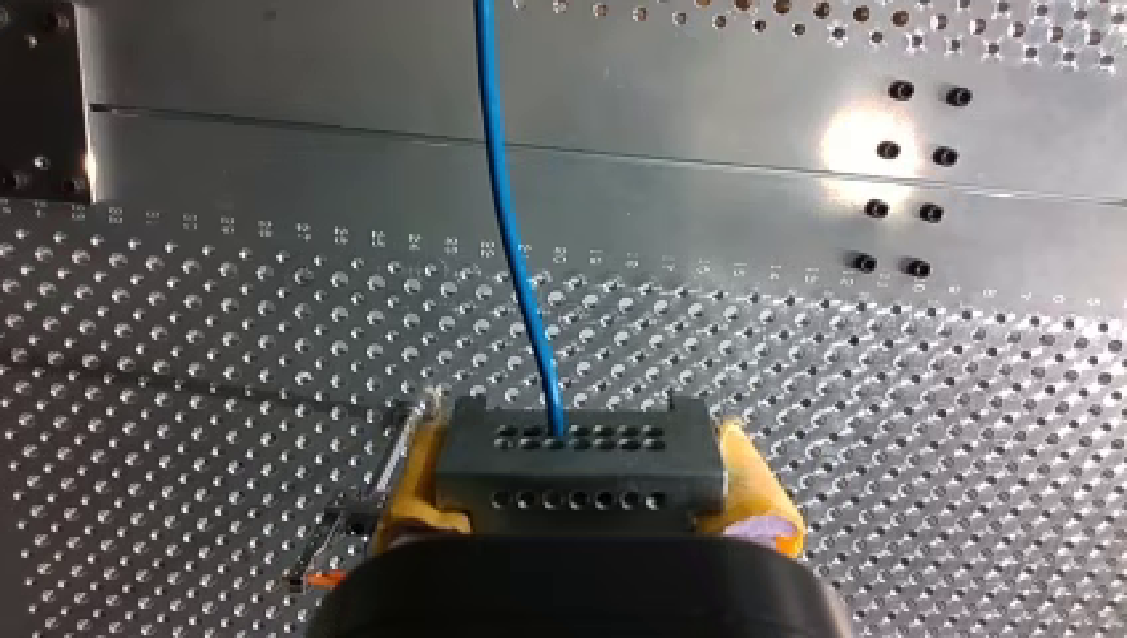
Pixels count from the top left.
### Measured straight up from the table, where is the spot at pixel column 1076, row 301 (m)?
0.000 meters.

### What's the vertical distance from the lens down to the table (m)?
0.432 meters.

